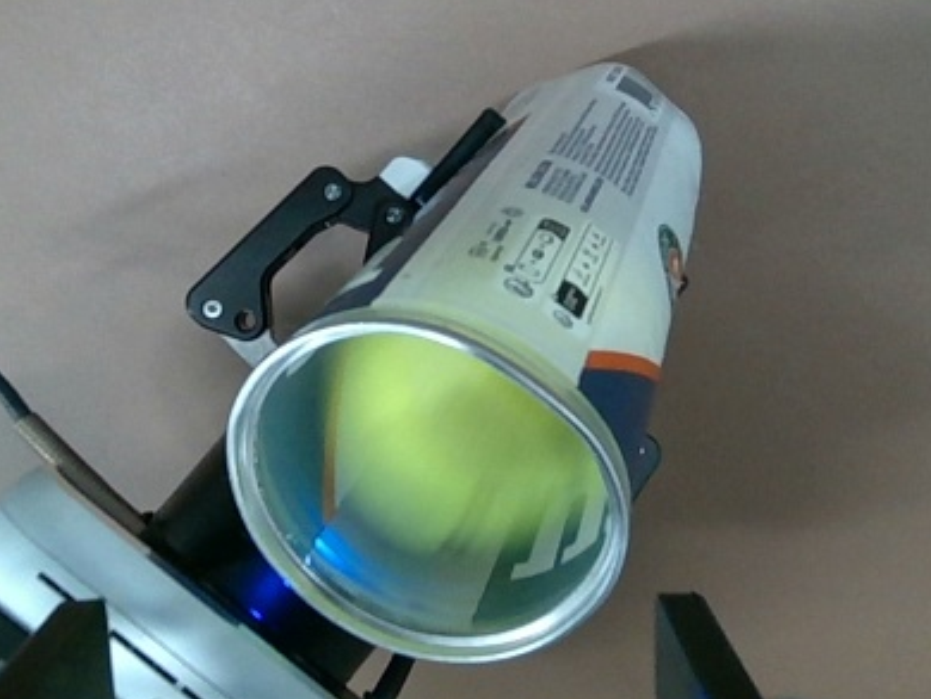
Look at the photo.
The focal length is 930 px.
Looking down the gripper's axis, the fingertips are behind the yellow-green tennis ball seen at <447, 461> by 3.8cm.
Relative to the gripper, the yellow-green tennis ball seen at <447, 461> is on the right.
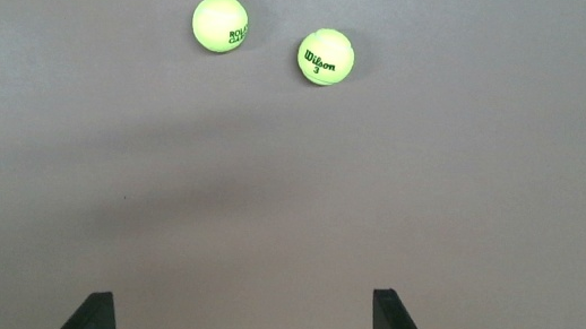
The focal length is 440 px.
Looking down the gripper's axis, the fingertips are behind the yellow-green tennis ball seen at <221, 17> by 36.4cm.
Relative to the gripper, the yellow-green tennis ball seen at <221, 17> is on the left.
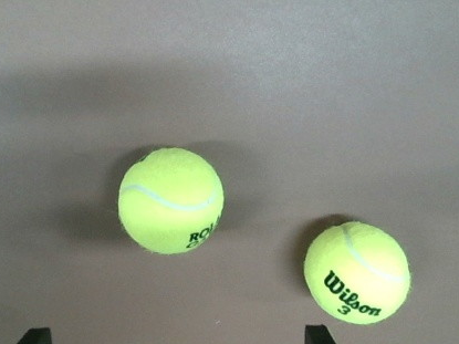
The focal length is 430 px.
Looking down the gripper's axis, the fingertips are behind the yellow-green tennis ball seen at <171, 194> by 8.9cm.
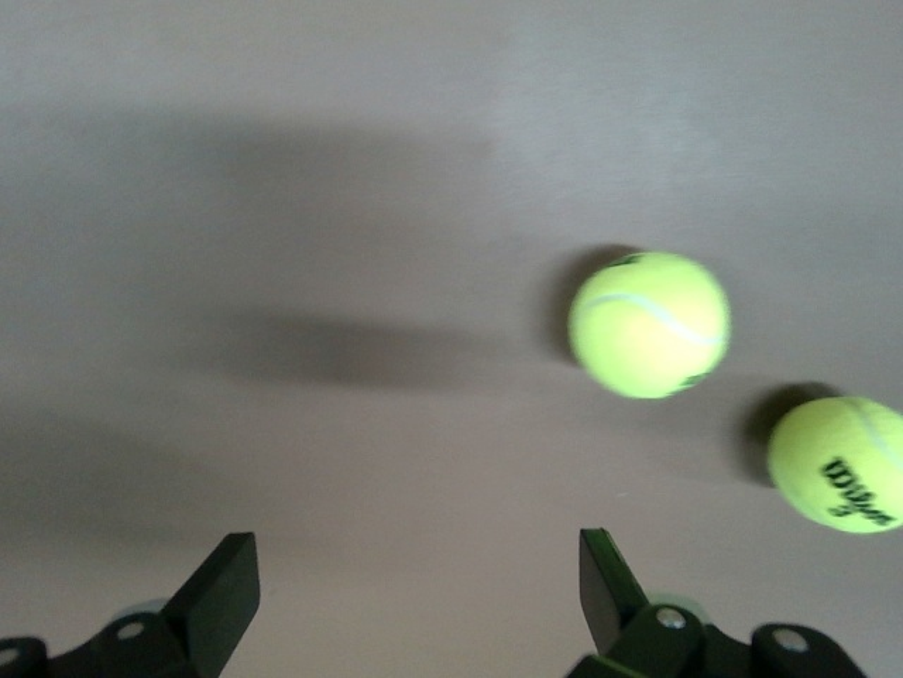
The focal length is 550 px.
Looking down the gripper's axis, the fingertips are behind the yellow-green tennis ball seen at <651, 318> by 6.8cm.
